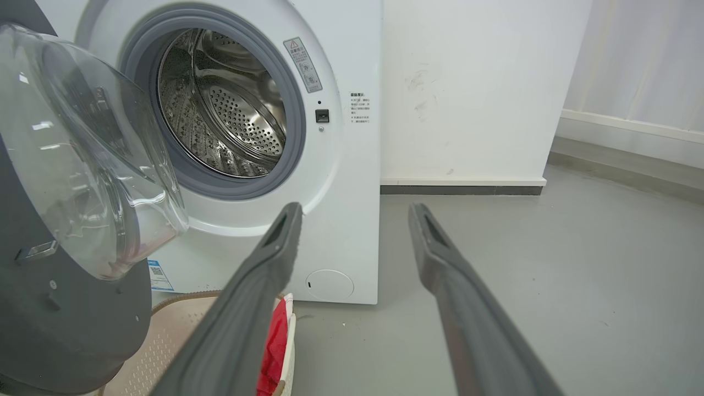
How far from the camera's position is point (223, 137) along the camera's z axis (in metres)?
0.899

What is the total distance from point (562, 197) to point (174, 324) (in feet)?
4.459

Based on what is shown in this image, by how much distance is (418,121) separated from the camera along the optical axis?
3.338ft

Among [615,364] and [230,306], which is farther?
[615,364]

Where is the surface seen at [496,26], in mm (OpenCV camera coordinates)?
(467, -532, 845)

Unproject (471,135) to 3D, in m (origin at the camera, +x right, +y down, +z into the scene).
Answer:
(0.460, -0.225, 1.021)

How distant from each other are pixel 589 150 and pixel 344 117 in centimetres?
150.5

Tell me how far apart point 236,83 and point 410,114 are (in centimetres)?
59.7

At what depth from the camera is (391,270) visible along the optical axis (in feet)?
2.645

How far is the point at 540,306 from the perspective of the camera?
0.670m

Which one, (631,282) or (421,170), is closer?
(631,282)

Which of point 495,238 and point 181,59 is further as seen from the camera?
point 495,238

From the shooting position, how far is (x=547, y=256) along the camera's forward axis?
81.6 centimetres

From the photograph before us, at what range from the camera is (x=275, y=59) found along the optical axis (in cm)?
42.5

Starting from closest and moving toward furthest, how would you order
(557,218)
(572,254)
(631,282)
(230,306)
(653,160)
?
(230,306)
(631,282)
(572,254)
(557,218)
(653,160)

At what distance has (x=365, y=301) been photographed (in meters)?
0.666

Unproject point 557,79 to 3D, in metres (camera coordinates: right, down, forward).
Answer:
(0.704, -0.390, 0.897)

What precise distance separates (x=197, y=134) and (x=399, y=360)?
31.68 inches

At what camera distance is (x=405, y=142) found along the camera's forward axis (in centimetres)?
106.3

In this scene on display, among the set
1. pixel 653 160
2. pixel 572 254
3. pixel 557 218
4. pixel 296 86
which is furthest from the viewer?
pixel 653 160

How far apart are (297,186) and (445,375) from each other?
18.69 inches

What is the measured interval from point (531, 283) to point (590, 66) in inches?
48.19

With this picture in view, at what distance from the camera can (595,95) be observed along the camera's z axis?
1.302 metres
